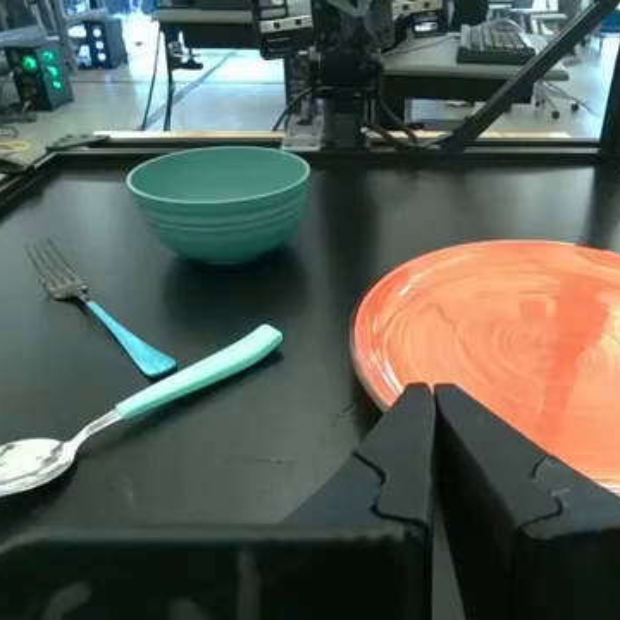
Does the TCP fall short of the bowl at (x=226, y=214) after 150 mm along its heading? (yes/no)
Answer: Yes.
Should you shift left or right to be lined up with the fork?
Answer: Easy: left.
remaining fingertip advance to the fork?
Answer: 335 mm or so.
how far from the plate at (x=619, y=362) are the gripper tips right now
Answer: Looks like 282 mm.
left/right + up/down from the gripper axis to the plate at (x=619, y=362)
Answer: The gripper should go 138 mm right and 94 mm down.
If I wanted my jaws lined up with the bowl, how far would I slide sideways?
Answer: 132 mm left.
